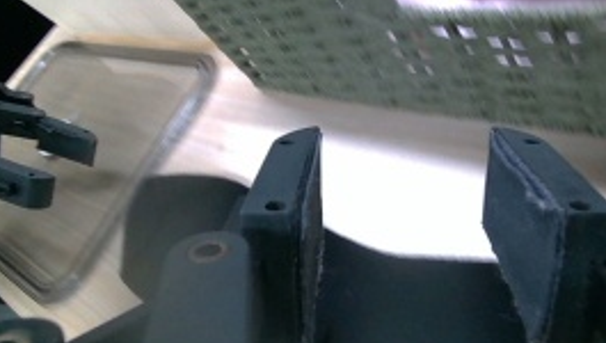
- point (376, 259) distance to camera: 23 cm
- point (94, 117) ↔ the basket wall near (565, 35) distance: 39 cm
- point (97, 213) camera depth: 37 cm
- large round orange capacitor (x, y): no large round orange capacitor visible
